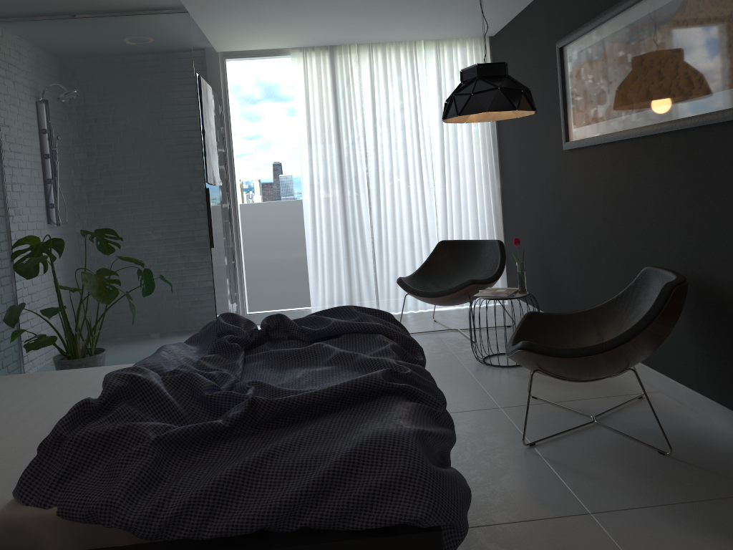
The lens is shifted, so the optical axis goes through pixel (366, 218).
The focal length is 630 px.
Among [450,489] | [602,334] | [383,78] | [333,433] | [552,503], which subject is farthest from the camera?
[383,78]

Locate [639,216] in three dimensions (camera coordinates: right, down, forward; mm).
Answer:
(1463, -10, 3388)

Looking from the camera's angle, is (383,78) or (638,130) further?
(383,78)

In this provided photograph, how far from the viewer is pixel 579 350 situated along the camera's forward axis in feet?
8.60

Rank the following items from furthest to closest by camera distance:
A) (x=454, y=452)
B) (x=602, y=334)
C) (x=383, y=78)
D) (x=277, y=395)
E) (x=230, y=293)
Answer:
(x=383, y=78) > (x=230, y=293) > (x=602, y=334) > (x=454, y=452) > (x=277, y=395)

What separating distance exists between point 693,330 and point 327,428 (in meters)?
2.04

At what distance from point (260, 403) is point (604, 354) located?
149 centimetres

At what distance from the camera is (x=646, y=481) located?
7.77 feet

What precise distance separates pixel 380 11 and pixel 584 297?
2.51 m

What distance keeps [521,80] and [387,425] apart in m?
3.96

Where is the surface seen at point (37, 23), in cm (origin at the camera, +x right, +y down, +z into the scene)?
(-232, -137, 445)

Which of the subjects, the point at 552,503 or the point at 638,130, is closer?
the point at 552,503

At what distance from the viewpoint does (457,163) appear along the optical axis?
5.82m

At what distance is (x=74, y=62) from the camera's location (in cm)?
448

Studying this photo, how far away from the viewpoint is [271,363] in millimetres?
2433

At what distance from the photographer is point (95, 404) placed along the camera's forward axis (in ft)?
5.68

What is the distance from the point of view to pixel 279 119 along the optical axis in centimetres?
585

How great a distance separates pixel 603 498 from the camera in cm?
226

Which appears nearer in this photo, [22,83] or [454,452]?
[454,452]

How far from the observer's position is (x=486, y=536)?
2.08 meters

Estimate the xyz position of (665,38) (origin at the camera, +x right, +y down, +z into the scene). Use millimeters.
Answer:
(1418, -855, 3000)

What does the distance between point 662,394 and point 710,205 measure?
1.09 meters

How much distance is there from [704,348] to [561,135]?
1.89 metres
